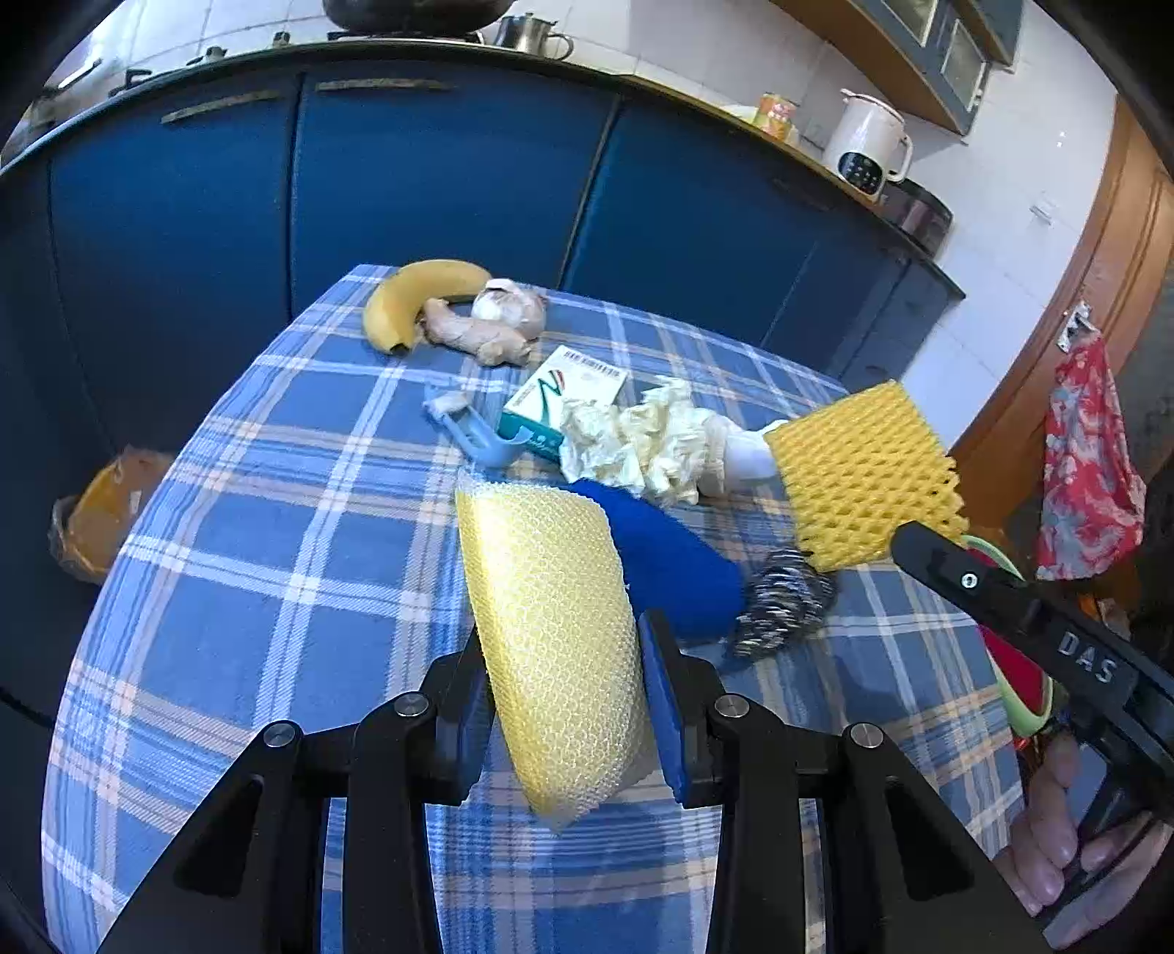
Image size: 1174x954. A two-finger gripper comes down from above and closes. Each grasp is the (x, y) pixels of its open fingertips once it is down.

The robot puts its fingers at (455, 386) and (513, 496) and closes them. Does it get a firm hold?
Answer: Yes

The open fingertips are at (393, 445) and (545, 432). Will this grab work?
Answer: No

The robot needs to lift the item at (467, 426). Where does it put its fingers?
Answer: [[431, 394], [522, 489]]

